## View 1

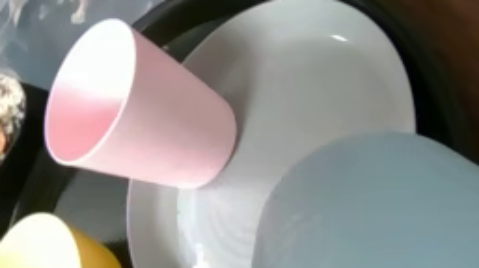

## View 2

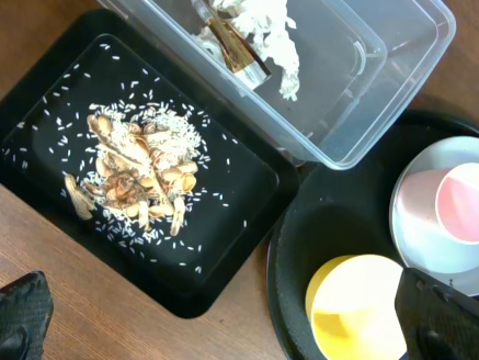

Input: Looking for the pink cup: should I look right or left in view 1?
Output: left
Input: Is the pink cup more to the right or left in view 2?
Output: right
